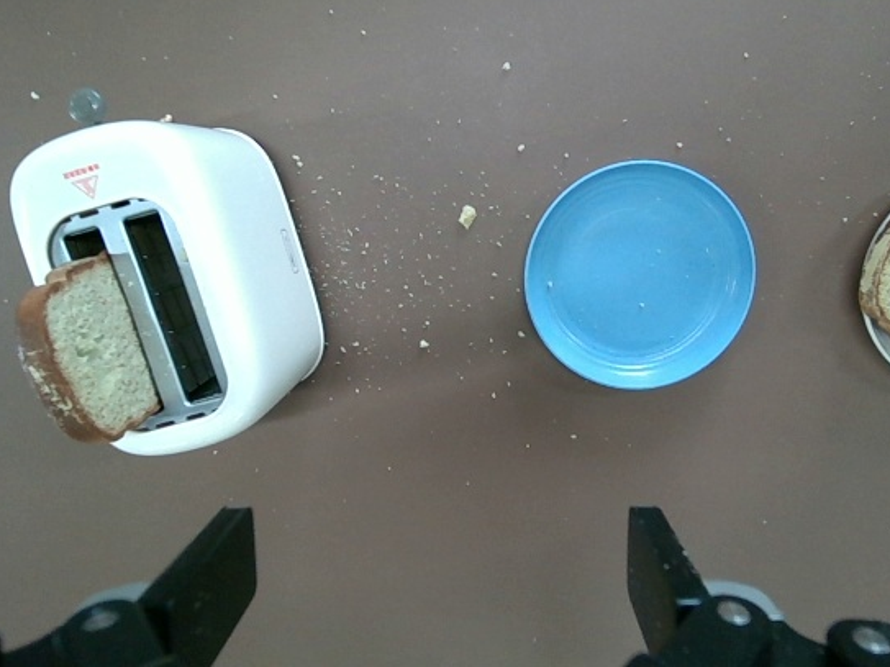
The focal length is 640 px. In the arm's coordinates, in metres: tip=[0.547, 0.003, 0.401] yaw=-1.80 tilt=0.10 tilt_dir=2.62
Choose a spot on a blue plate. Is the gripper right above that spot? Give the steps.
Blue plate: at (640, 261)
Going straight down, the gripper lands at: (485, 267)
Gap right in the image ≈ 0.136 m
Gap up in the image ≈ 0.004 m
Image right, in the arm's axes = (cos(yaw), sin(yaw)) = (cos(-1.80), sin(-1.80)) = (-0.227, -0.974)
Image up, in the arm's axes = (-sin(yaw), cos(yaw)) = (0.974, -0.227)
Move = gap right × image right + gap up × image up = 0.136 × (-0.227, -0.974) + 0.004 × (0.974, -0.227) = (-0.027, -0.133) m
New position = tip + move = (0.547, 0.003) + (-0.027, -0.133) = (0.520, -0.130) m
Distance to move = √((-0.027)² + (-0.133)²) = 0.136 m
Lined up (within 0.02 m)? 0.136 ≥ 0.02, so no
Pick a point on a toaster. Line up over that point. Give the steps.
Toaster: at (186, 207)
Going straight down, the gripper lands at: (485, 267)
Gap right in the image ≈ -0.186 m
Gap up in the image ≈ 0.066 m
Image right, in the arm's axes = (cos(yaw), sin(yaw)) = (cos(-1.80), sin(-1.80)) = (-0.227, -0.974)
Image up, in the arm's axes = (-sin(yaw), cos(yaw)) = (0.974, -0.227)
Move = gap right × image right + gap up × image up = -0.186 × (-0.227, -0.974) + 0.066 × (0.974, -0.227) = (0.107, 0.166) m
New position = tip + move = (0.547, 0.003) + (0.107, 0.166) = (0.654, 0.169) m
Distance to move = √(0.107² + 0.166²) = 0.197 m
Lined up to begin with (within 0.02 m)? 0.197 ≥ 0.02, so no
